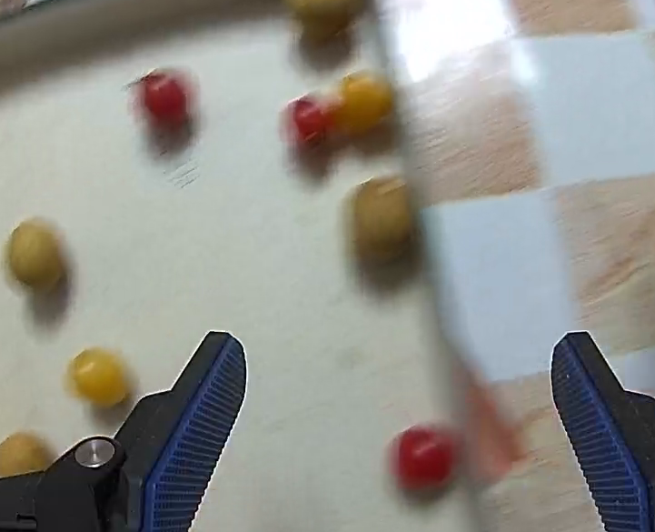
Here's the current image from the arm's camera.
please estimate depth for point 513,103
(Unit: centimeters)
20.3 centimeters

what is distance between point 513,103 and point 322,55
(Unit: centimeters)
7.9 centimeters

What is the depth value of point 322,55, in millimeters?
214 millimeters

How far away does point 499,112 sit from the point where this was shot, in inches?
8.0 inches

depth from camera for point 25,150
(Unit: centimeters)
22.5 centimeters

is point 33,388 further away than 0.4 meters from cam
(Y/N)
N

